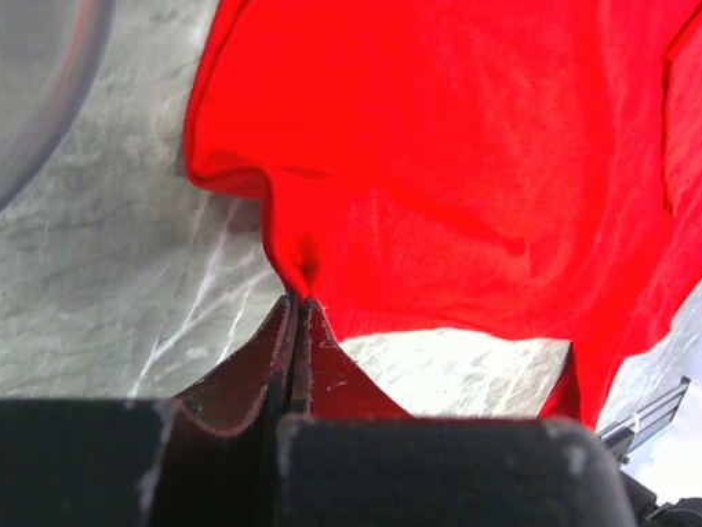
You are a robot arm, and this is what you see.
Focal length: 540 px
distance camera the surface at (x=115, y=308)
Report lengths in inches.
Maybe 6.7 in.
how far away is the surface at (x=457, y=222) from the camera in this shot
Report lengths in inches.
Roughly 10.3 in from the viewpoint.
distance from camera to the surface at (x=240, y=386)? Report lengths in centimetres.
Estimated at 8.5 cm.
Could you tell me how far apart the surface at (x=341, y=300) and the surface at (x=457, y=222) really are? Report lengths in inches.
Roughly 2.9 in in a straight line.
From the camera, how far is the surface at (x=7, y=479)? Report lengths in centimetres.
Roughly 3.0 cm from the viewpoint.
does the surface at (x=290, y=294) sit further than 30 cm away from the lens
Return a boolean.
false
